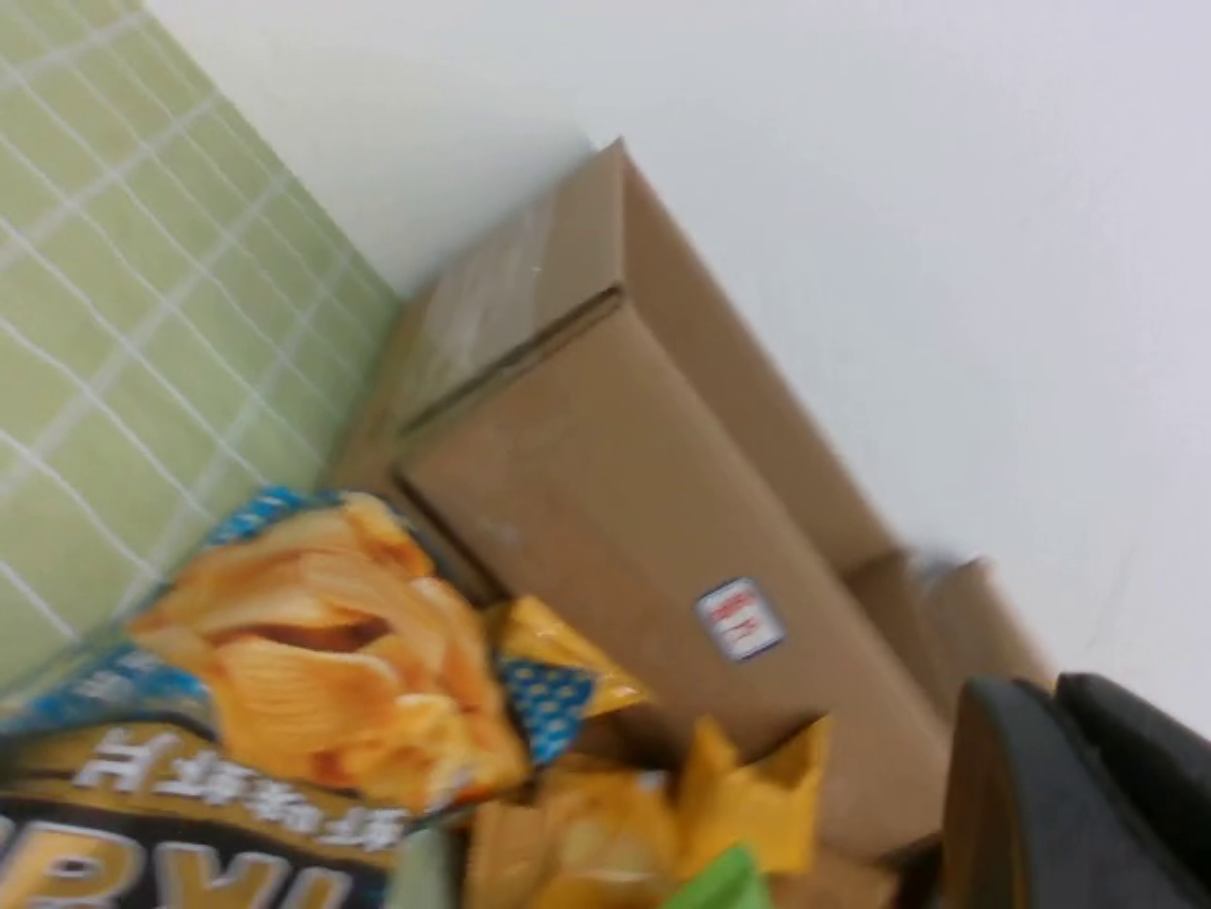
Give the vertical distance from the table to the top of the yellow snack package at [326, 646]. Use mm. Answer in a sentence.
It reaches 63 millimeters.
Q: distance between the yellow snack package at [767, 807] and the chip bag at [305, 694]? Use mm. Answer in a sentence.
I'd say 225 millimeters.
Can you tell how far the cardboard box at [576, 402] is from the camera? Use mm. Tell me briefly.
Somewhere near 415 millimeters.
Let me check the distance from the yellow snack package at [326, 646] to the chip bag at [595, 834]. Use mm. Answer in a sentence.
The distance is about 173 millimeters.
